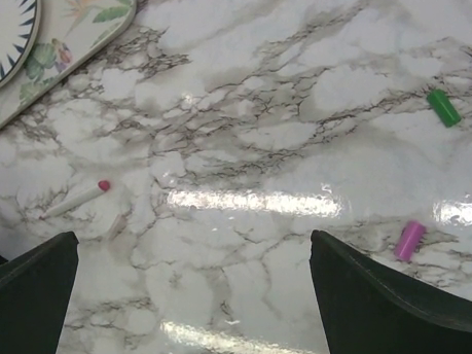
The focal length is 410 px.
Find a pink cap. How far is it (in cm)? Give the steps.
Position in the image: (414, 229)
Edges: (399, 259), (418, 223)
Apparent span = sqrt((418 - 399)^2 + (259 - 223)^2) = 41 px
Physical span: about 3.1 cm
Distance from the camera = focal length * physical span / apparent span = 410 * 3.1 / 41 = 31.0 cm
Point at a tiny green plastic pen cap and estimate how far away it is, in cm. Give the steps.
Position in the image: (437, 98)
Edges: (432, 90), (454, 124)
Apparent span = sqrt((454 - 432)^2 + (124 - 90)^2) = 40 px
Physical span: about 3.2 cm
Distance from the camera = focal length * physical span / apparent span = 410 * 3.2 / 40 = 32.8 cm
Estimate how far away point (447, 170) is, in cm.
31.5
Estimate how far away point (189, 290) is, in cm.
40.2
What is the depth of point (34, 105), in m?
0.551
